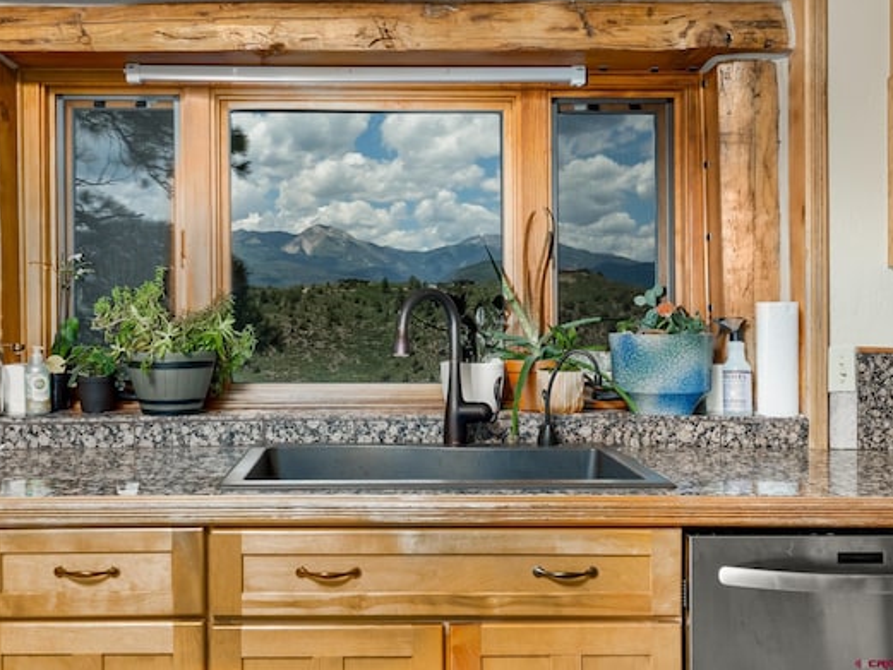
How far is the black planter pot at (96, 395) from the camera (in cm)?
252.0
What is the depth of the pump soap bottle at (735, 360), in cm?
245.1
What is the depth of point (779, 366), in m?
2.398
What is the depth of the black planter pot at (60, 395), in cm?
258.8
